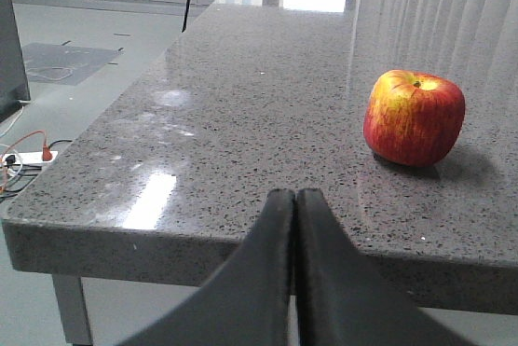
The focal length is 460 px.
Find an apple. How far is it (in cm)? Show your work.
Pixel: (416, 108)
Edges: (368, 107), (459, 130)
Span in pixels = √((459 − 368)² + (130 − 107)²) = 94 px
True span ≈ 6.7 cm
Depth = focal length × true span ÷ span in pixels = 460 × 6.7 ÷ 94 = 32.8 cm
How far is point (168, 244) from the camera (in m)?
0.271
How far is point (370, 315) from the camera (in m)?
0.067
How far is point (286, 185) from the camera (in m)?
0.320
